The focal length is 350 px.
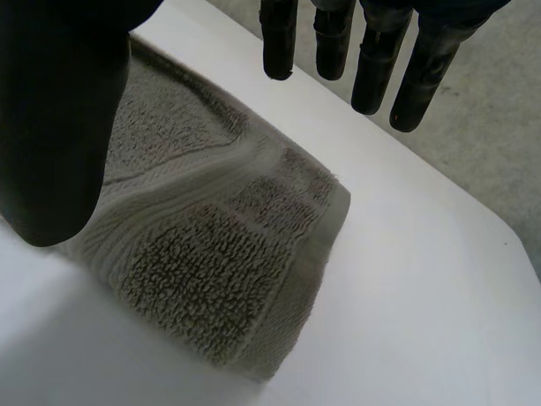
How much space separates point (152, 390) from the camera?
4.83 inches

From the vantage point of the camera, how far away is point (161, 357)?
0.434ft

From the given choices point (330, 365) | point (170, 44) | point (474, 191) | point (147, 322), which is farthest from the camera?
point (474, 191)

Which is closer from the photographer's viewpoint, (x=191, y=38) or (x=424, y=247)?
(x=424, y=247)

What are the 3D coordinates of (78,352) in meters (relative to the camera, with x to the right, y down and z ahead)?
(-0.066, 0.052, 0.119)

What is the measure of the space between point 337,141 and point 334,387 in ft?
1.043

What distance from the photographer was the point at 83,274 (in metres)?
0.139

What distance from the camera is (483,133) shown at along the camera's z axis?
557 mm

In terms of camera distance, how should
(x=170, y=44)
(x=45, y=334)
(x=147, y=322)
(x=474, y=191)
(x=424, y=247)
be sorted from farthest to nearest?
(x=474, y=191) > (x=170, y=44) > (x=424, y=247) > (x=147, y=322) > (x=45, y=334)

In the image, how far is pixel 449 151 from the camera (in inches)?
23.08

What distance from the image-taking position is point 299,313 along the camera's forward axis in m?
0.181

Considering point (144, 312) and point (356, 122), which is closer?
point (144, 312)

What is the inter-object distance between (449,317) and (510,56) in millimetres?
442

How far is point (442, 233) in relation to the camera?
379 millimetres

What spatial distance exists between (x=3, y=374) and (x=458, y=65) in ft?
2.058

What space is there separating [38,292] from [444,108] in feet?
1.975

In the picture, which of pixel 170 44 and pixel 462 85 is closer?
pixel 170 44

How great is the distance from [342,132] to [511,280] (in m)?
0.266

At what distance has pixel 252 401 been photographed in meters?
0.139

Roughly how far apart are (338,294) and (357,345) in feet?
0.105

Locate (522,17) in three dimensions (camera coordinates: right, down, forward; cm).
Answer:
(35.1, -26.0, 48.6)

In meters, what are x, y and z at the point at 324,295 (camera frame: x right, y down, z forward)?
(0.032, 0.054, 0.205)

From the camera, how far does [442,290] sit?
0.940 ft
